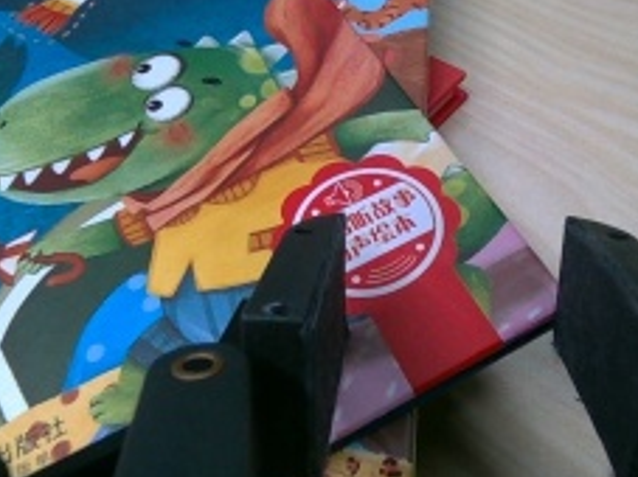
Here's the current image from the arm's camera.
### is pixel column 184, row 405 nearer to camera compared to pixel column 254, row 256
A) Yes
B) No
A) Yes

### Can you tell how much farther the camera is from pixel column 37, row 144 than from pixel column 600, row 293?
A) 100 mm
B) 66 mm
B) 66 mm

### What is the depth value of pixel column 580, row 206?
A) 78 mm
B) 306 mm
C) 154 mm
C) 154 mm

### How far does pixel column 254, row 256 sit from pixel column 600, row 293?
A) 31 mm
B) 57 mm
B) 57 mm

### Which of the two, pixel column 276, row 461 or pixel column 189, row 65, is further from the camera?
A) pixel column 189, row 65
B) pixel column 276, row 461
A) pixel column 189, row 65

